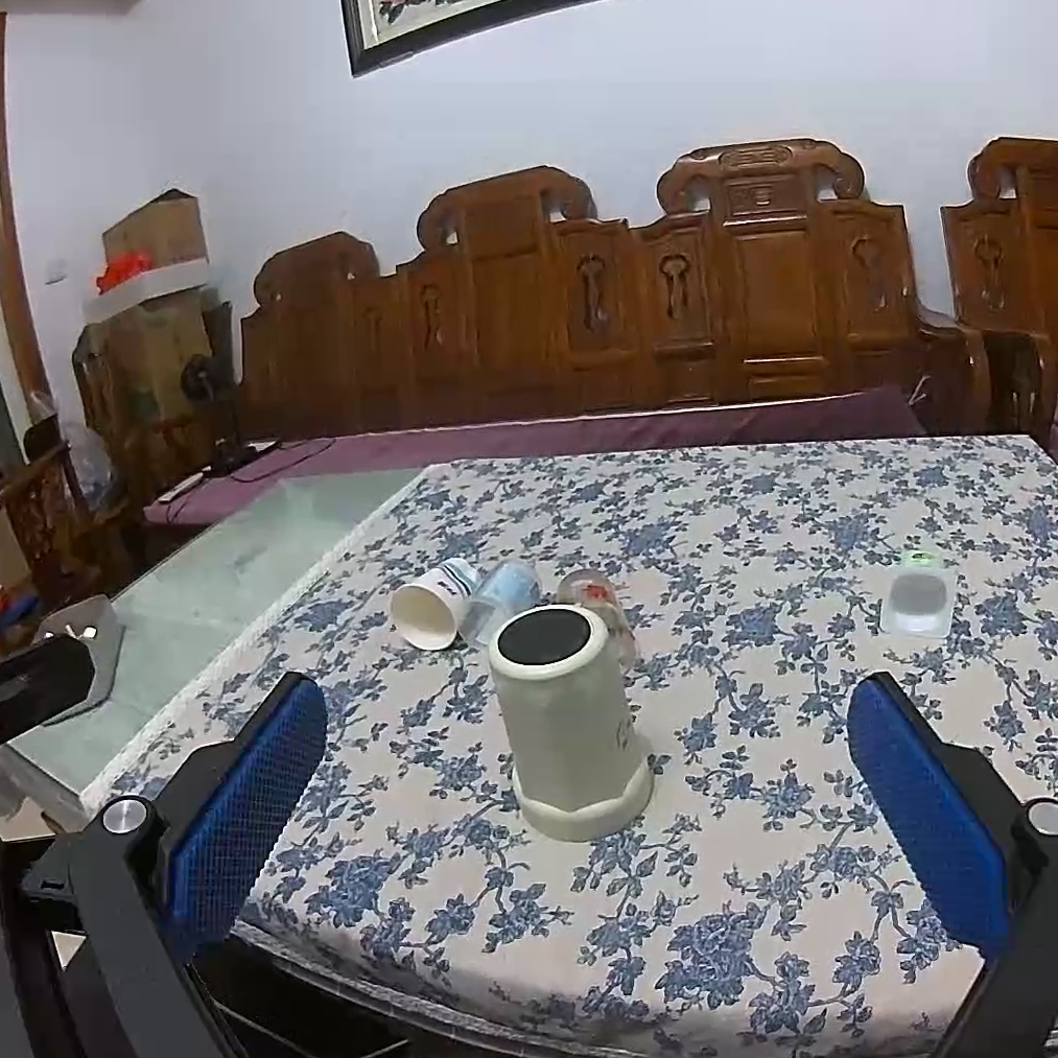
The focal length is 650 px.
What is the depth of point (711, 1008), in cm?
24.6
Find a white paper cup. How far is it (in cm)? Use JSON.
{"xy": [430, 606], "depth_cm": 58.3}
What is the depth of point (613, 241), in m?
1.574
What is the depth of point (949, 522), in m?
0.638
